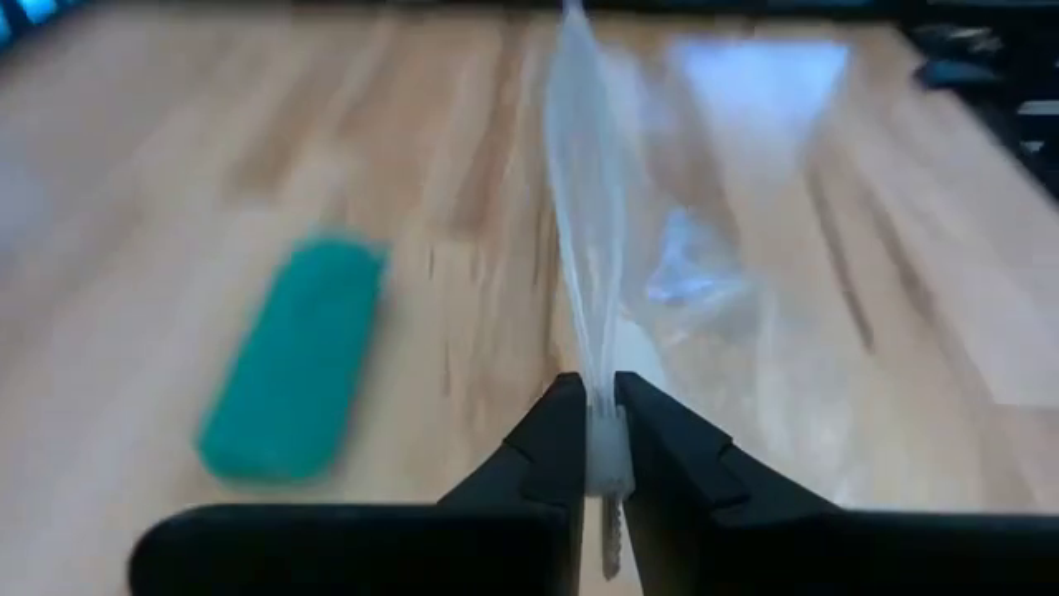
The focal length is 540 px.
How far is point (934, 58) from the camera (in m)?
0.44
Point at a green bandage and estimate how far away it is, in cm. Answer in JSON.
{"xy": [297, 381], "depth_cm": 20.5}
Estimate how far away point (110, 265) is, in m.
0.27
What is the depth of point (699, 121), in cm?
37.5
